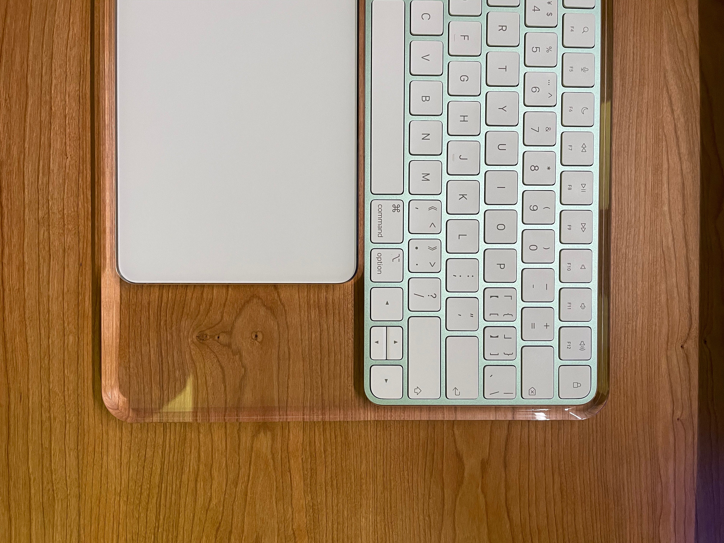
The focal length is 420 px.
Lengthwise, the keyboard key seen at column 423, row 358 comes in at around 4.0 centimetres.
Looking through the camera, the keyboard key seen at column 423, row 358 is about 20.8 centimetres away.
